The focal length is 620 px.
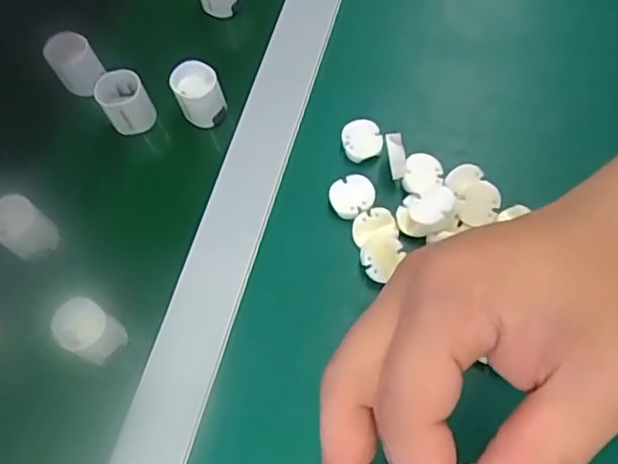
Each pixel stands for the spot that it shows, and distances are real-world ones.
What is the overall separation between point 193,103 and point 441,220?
0.182 meters

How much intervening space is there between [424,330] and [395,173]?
216 millimetres

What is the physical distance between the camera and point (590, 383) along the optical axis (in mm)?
172

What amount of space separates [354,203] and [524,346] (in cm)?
21.1

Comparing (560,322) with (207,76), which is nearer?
(560,322)

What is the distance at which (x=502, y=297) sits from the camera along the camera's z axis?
172 millimetres

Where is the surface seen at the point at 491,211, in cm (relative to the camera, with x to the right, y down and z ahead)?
(11.0, -1.2, 36.6)

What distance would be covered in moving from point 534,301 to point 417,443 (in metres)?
0.052

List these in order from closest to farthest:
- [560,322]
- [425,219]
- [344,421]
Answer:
[560,322], [344,421], [425,219]

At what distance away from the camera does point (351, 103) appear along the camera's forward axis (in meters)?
0.406

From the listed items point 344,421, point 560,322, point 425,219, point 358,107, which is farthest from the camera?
point 358,107

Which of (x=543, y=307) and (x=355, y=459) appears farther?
(x=355, y=459)

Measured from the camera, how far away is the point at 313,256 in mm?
379

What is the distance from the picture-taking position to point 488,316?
174 mm

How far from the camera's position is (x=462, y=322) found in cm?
17.3

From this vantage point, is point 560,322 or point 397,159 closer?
point 560,322

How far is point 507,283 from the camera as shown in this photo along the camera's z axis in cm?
17.4

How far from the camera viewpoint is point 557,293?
6.90 inches

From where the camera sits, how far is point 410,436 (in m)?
0.173

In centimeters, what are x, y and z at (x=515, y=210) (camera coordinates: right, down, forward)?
(12.6, -1.3, 37.0)

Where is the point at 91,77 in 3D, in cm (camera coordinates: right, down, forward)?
(-15.4, -10.9, 44.1)

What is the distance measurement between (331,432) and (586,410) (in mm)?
77
